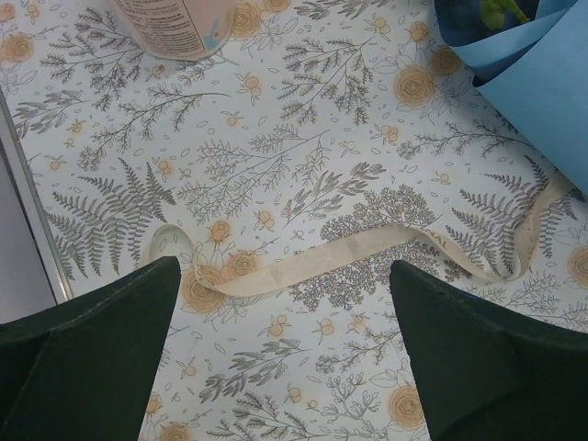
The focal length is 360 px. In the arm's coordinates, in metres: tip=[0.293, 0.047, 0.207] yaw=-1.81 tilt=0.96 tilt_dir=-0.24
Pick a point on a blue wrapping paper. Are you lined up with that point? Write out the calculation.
Blue wrapping paper: pixel (529, 66)
Going straight down, the gripper lands at: (286, 259)
Gap right in the image ≈ 0.184 m
Gap up in the image ≈ 0.147 m
Image right, in the arm's axes = (cos(yaw), sin(yaw)) = (cos(-1.81), sin(-1.81)) = (-0.237, -0.972)
Image up, in the arm's axes = (-sin(yaw), cos(yaw)) = (0.972, -0.237)
Move = gap right × image right + gap up × image up = 0.184 × (-0.237, -0.972) + 0.147 × (0.972, -0.237) = (0.099, -0.214) m
New position = tip + move = (0.293, 0.047) + (0.099, -0.214) = (0.392, -0.167) m
Length of the move = √(0.099² + (-0.214)²) = 0.236 m
Lined up (within 0.02 m)? 0.236 ≥ 0.02, so no
